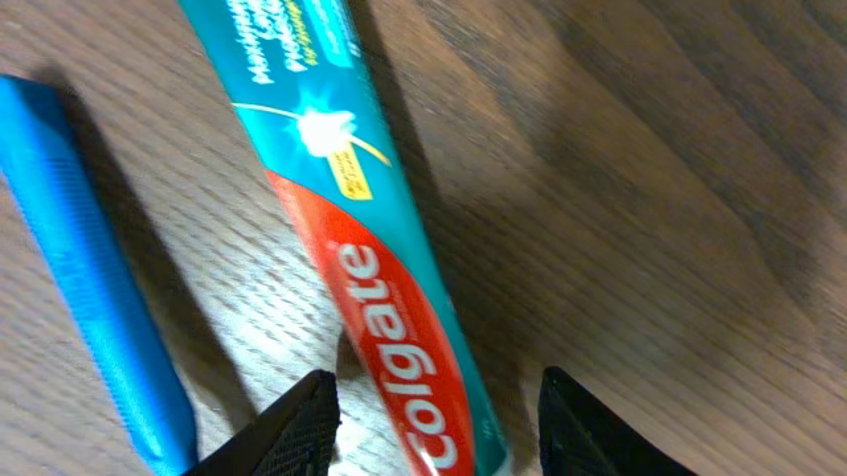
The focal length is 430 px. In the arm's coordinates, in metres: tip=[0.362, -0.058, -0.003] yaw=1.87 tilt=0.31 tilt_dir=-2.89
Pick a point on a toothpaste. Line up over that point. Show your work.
Toothpaste: at (281, 44)
Where the gripper would land: (423, 390)
Offset right in the image ≈ -0.027 m
Offset up in the image ≈ 0.071 m
Image right, in the arm's axes = (cos(yaw), sin(yaw)) = (cos(1.87), sin(1.87)) = (-0.295, 0.956)
Image up, in the arm's axes = (-sin(yaw), cos(yaw)) = (-0.956, -0.295)
Move = offset right × image right + offset up × image up = -0.027 × (-0.295, 0.956) + 0.071 × (-0.956, -0.295) = (-0.060, -0.047) m
New position = tip + move = (0.362, -0.058) + (-0.060, -0.047) = (0.302, -0.105) m
Length of the move = √((-0.060)² + (-0.047)²) = 0.076 m
Already lined up (within 0.02 m)? 0.076 ≥ 0.02, so no
